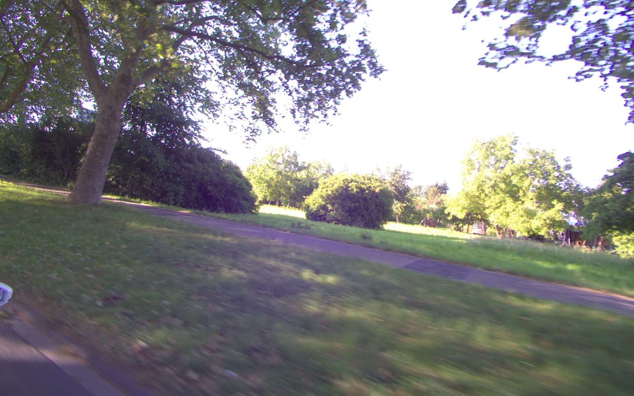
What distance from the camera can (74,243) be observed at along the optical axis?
19.7 feet

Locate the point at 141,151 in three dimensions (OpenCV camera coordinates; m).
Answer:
(-12.13, -3.61, 22.28)

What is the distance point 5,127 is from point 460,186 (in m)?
51.4

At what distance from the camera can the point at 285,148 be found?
6668 cm

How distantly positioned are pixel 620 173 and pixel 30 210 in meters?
25.4

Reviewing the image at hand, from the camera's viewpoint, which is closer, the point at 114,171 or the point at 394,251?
the point at 394,251

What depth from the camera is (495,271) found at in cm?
874

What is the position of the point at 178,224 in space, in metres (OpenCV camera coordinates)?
(-4.31, 0.53, 10.03)

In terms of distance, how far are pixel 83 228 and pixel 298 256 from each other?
510 centimetres

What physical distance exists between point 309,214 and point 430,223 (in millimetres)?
26763

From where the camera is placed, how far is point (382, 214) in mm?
36528

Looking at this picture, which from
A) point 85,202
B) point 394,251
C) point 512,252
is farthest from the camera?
point 512,252

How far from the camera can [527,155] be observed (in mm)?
37448

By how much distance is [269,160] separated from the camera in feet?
201

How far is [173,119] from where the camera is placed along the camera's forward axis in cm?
2384

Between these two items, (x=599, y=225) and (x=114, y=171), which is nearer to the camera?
(x=599, y=225)

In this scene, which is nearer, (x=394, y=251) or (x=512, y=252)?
(x=394, y=251)

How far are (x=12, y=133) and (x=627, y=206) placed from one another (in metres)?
53.6

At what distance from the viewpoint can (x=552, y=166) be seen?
120ft

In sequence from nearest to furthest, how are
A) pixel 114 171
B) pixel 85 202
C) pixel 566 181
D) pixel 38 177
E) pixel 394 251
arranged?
pixel 394 251
pixel 85 202
pixel 114 171
pixel 38 177
pixel 566 181

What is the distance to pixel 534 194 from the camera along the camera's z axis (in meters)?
36.6

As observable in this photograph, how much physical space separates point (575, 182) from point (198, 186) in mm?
41308

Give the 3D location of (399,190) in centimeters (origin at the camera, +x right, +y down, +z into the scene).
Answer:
(1354, -271, 5468)
